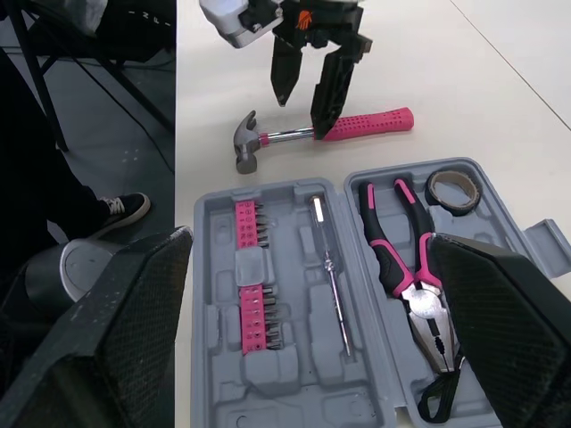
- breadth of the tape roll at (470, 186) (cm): 4.3
